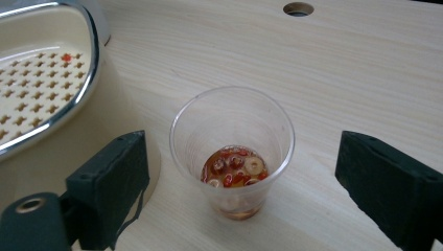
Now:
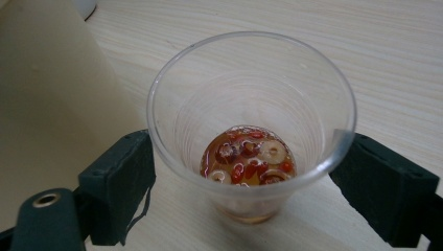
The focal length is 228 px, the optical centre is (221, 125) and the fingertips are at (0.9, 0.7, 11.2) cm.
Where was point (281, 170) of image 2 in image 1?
[260, 179]
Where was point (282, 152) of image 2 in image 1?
[261, 165]
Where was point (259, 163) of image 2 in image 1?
[244, 174]
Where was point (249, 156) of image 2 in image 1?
[236, 168]
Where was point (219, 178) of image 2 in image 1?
[215, 184]
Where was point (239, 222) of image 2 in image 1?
[230, 218]
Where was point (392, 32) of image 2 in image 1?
[356, 67]
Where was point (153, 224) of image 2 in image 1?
[164, 220]
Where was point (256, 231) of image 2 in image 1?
[243, 225]
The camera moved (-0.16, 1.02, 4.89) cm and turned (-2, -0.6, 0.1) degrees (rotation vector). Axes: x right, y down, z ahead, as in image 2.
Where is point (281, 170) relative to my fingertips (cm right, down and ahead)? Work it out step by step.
Same point in image 1: (260, 179)
Lens distortion: small
With the camera's turn undone = (260, 179) rotated by (2, 0.6, -0.1) degrees = (262, 171)
Parallax in x = 262 - 281 = -19 px
Pixels from centre = 262 - 221 = 41 px
Depth = (focal length × move right - pixels from centre × move ahead) / parallax = (228 × (-0.16) - 41 × 4.89) / (-19) = (-36.48 - 200.49) / (-19) = -236.97 / (-19) = 12.5 cm
Right of the camera = (x - centre x) × depth / focal length = (281 - 221) × 12.5 / 228 = 3.3 cm
Down from the camera = (y - centre y) × depth / focal length = (170 - 125) × 12.5 / 228 = 2.5 cm
From the fingertips = (right, down, depth) - fingertips = (3.3, 2.5, 12.5) - (0.9, 0.7, 11.2) = (2.4, 1.8, 1.3) cm
Would closing now pinch that exact spot? no
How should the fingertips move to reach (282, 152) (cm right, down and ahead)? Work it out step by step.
Same point in image 1: (261, 165)
Lens distortion: small
With the camera's turn undone = (261, 165) rotated by (2, 0.6, -0.1) degrees = (263, 157)
Parallax in x = 263 - 282 = -19 px
Pixels from centre = 263 - 221 = 42 px
Depth = (focal length × move right - pixels from centre × move ahead) / parallax = (228 × (-0.16) - 42 × 4.89) / (-19) = (-36.48 - 205.38) / (-19) = -241.86 / (-19) = 12.7 cm
Right of the camera = (x - centre x) × depth / focal length = (282 - 221) × 12.7 / 228 = 3.4 cm
Down from the camera = (y - centre y) × depth / focal length = (152 - 125) × 12.7 / 228 = 1.5 cm
From the fingertips = (right, down, depth) - fingertips = (3.4, 1.5, 12.7) - (0.9, 0.7, 11.2) = (2.5, 0.8, 1.5) cm
Would closing now pinch that exact spot? maybe
